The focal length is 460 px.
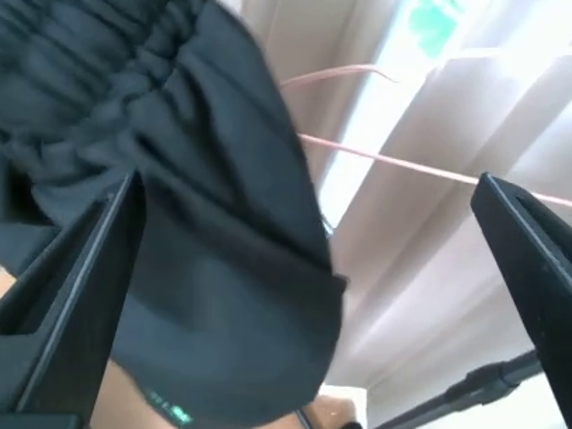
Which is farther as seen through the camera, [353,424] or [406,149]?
[353,424]

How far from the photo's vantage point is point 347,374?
44.79 inches

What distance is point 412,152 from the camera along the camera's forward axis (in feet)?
2.231

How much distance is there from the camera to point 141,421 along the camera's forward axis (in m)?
1.077

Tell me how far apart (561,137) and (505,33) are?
5.46 inches

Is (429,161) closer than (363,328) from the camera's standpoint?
Yes

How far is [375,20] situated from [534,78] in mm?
243

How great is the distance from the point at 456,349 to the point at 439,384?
0.088m

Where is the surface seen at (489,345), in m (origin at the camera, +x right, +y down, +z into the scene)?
(0.314, 0.202, 0.703)

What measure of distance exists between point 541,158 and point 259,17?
623mm

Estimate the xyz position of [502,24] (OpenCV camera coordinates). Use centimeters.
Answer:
(24.1, -21.3, 50.5)

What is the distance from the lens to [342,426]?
1174mm

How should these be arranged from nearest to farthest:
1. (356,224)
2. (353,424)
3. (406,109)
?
(406,109), (356,224), (353,424)

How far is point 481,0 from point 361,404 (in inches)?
39.93

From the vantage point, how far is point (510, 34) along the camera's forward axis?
1.681 feet

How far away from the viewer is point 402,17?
62.4cm

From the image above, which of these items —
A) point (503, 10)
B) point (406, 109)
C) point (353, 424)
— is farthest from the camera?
point (353, 424)

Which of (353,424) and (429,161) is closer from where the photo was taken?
(429,161)

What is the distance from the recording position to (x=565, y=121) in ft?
1.506

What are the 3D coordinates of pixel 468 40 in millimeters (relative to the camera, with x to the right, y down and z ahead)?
(214, -206, 532)

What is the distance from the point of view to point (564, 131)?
1.529 feet

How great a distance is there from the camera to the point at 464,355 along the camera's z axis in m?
0.769

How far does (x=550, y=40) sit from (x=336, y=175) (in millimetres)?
449
